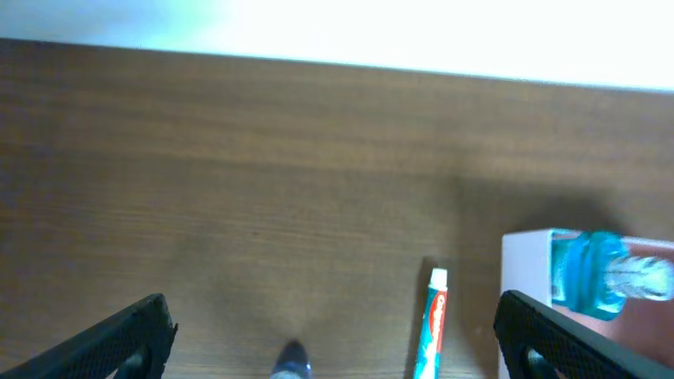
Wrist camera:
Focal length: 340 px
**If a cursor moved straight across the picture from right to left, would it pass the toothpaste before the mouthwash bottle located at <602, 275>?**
No

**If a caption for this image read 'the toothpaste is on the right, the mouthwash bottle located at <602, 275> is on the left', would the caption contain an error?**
Yes

